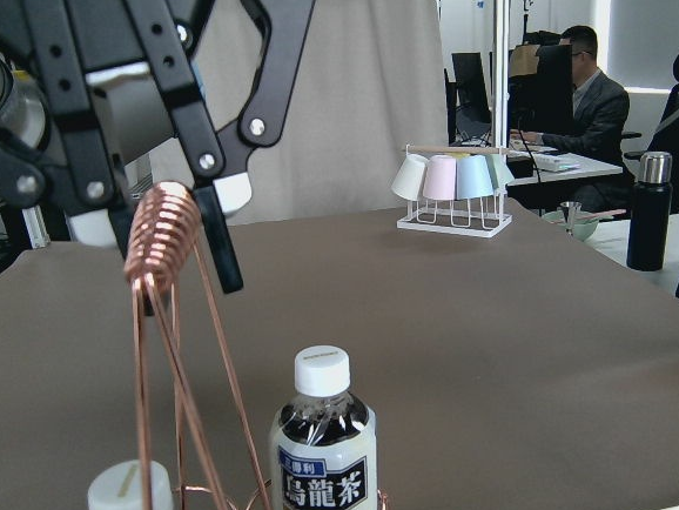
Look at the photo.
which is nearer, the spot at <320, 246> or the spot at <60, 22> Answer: The spot at <60, 22>.
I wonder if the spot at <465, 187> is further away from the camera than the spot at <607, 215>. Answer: No.
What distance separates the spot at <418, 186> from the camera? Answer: Approx. 1.179 m.
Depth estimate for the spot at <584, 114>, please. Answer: Approx. 2.632 m.
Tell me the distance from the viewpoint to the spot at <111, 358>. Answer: Approx. 0.770 m.
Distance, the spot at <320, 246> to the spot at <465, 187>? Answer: Approx. 0.330 m.
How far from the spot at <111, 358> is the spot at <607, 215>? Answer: Approx. 1.181 m.
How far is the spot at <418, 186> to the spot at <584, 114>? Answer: Approx. 1.855 m.
